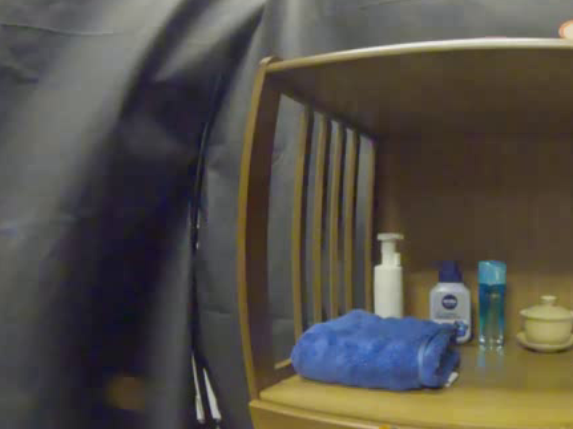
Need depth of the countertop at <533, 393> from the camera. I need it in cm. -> Depth: 34.0 cm.
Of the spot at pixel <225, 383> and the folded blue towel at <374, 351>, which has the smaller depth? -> Should be the folded blue towel at <374, 351>.
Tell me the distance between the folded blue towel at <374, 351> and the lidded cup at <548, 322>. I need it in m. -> About 0.251 m apart.
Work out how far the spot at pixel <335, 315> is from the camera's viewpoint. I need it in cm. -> Its depth is about 58.9 cm.
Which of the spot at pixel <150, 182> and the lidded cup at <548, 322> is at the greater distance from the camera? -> Looks like the spot at pixel <150, 182>.
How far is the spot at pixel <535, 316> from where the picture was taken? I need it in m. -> The camera is 0.478 m from the spot at pixel <535, 316>.
